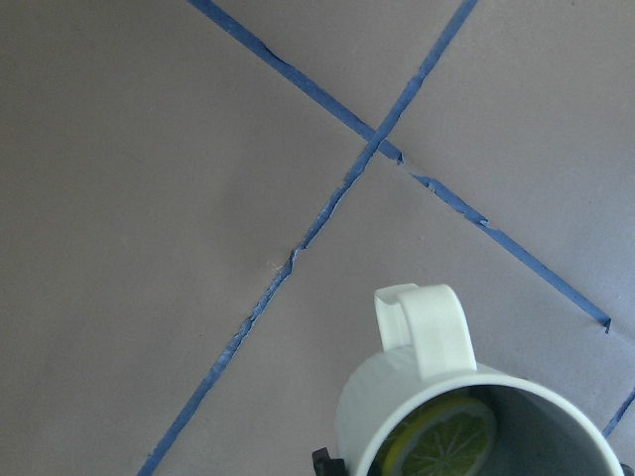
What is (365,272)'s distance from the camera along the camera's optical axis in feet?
1.254

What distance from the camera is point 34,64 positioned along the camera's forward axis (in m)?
0.300

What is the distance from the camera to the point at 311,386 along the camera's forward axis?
0.392 metres

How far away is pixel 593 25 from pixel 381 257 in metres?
0.262

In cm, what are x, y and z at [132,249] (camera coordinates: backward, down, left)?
(-33.7, 0.6, 13.5)

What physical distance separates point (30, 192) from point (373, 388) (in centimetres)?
27.0

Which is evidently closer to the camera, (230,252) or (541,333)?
(230,252)

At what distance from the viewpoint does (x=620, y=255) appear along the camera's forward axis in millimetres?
437

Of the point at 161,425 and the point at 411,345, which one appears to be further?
the point at 161,425

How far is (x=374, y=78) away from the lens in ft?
1.149

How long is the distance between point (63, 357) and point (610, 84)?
49.6 cm

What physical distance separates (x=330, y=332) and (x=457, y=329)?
222 millimetres

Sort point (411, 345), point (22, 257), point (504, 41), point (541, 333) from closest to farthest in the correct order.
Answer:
1. point (411, 345)
2. point (22, 257)
3. point (504, 41)
4. point (541, 333)

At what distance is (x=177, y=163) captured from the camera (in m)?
0.332

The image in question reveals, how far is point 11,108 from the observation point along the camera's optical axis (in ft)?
0.994

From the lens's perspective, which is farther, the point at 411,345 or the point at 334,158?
the point at 334,158

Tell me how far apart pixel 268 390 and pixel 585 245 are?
0.315 metres

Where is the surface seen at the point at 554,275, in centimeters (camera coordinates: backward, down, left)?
(-42.4, 3.2, -21.7)

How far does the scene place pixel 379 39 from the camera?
13.59 inches

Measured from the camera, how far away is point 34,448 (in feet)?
1.146

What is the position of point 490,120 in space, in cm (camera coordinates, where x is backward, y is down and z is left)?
(-37.8, -9.9, -14.2)

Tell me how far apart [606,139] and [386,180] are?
0.208 m

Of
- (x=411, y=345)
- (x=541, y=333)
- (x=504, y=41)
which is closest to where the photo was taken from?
(x=411, y=345)
